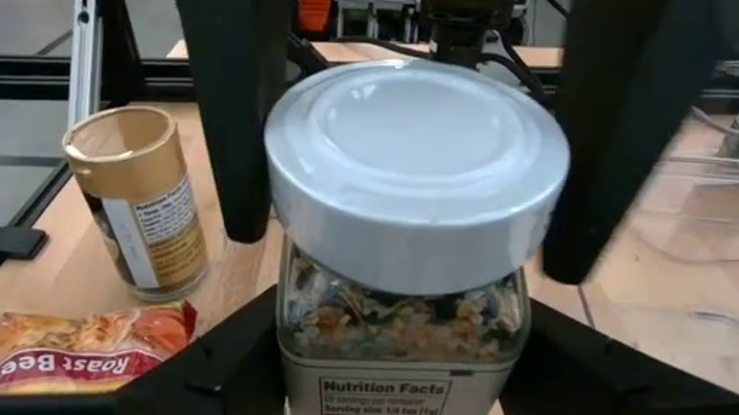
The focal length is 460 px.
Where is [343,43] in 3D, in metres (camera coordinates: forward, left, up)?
(0.641, 0.038, 0.228)

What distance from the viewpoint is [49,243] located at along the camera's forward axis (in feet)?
1.060

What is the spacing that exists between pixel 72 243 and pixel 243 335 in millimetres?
321

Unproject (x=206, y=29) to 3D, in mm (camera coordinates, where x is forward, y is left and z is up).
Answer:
(63, 23, 25)

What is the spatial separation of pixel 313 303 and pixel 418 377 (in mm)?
21

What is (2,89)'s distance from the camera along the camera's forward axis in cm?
48.6

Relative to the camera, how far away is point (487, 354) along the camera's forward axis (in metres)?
0.070

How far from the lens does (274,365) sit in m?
0.080

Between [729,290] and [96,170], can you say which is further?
[729,290]

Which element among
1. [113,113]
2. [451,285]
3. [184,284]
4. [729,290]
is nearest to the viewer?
[451,285]

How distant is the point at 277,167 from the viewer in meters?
0.062

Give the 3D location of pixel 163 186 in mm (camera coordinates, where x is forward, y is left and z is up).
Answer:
(241, 112, 12)

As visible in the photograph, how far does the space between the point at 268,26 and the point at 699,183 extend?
1.348 ft

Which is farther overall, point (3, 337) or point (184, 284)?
point (184, 284)

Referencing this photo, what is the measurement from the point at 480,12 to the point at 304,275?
0.450m

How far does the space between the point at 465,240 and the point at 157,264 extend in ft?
0.830

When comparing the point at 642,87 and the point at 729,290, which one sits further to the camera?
the point at 729,290

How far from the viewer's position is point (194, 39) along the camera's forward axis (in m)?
0.063

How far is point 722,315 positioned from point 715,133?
26.8 centimetres

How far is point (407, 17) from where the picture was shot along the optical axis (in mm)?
2048

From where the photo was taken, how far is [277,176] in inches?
2.45

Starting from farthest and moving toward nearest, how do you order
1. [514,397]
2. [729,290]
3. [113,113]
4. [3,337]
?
[729,290] > [113,113] > [3,337] > [514,397]

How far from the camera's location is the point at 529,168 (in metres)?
0.062
